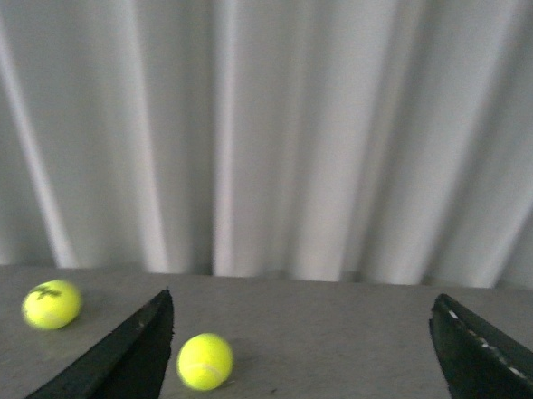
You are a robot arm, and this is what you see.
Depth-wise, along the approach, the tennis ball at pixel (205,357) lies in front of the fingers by 22.4cm.
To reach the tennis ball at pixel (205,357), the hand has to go left.
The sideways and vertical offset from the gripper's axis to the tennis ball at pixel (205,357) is 8.5cm left and 29.8cm down.
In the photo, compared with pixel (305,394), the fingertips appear higher.
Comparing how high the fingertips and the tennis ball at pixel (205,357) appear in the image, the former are higher.
